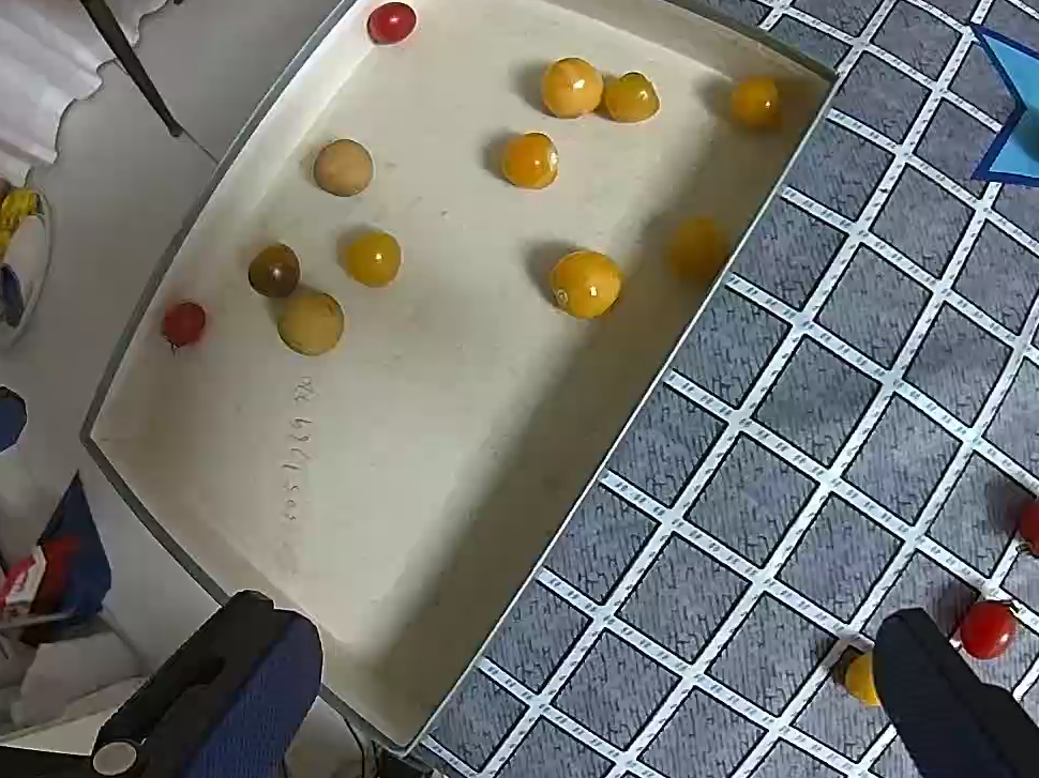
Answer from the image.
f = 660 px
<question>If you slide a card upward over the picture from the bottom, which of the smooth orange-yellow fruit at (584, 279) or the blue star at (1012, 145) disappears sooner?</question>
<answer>the smooth orange-yellow fruit</answer>
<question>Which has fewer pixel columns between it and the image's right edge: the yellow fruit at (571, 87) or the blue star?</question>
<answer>the blue star</answer>
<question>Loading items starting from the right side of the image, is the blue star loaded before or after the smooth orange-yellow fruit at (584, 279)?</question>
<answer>before</answer>
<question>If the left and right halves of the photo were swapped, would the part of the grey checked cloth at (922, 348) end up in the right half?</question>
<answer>no</answer>
